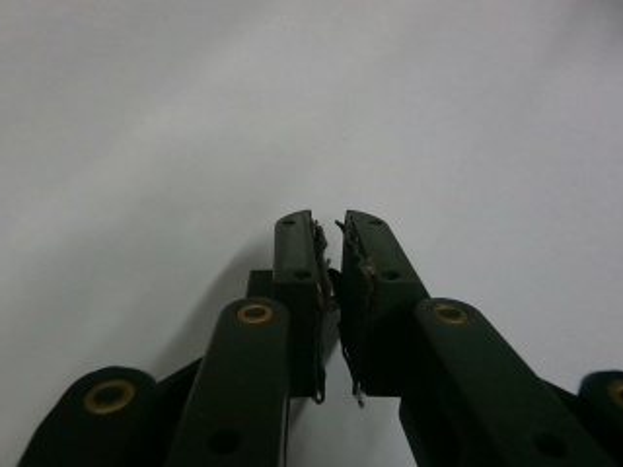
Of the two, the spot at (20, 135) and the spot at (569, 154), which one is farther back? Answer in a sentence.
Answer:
I'd go with the spot at (569, 154).
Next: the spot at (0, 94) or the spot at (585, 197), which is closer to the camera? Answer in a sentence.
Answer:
The nearer one is the spot at (0, 94).
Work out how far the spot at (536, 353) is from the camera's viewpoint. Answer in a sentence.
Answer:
The spot at (536, 353) sits about 12.0 centimetres away.
